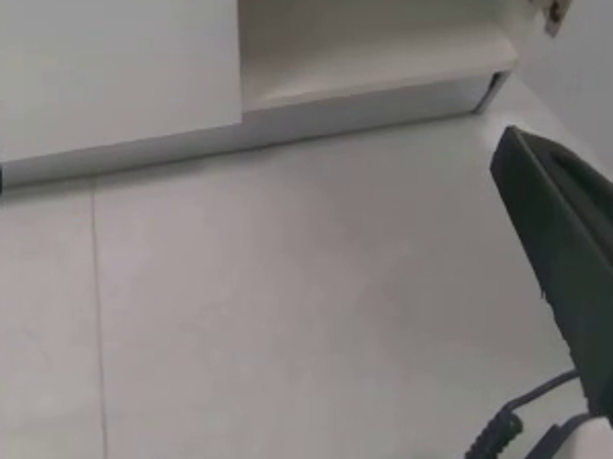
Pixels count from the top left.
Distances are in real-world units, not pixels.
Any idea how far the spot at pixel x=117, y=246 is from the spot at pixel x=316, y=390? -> 30 cm
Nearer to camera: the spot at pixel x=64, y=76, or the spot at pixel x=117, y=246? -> The spot at pixel x=64, y=76
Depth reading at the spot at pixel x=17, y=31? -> 63 cm
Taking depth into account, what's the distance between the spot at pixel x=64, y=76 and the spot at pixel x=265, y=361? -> 38 cm
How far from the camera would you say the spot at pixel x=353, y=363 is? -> 77 cm
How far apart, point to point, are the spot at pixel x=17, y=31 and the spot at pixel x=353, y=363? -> 50 cm
